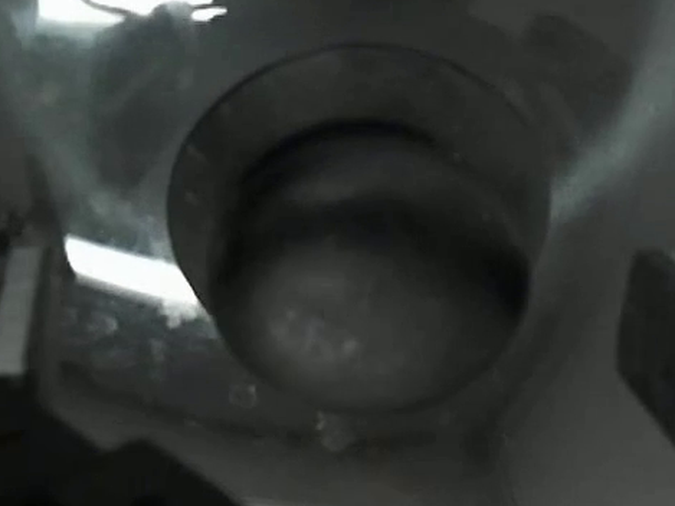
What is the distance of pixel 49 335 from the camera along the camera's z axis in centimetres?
13.0

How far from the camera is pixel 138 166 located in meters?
0.32

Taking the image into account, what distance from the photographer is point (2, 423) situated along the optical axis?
0.11 meters

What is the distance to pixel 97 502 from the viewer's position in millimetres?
91

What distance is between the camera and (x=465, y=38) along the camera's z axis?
31.6 centimetres

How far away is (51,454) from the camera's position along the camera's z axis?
10.3 cm

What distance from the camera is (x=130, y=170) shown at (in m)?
0.32
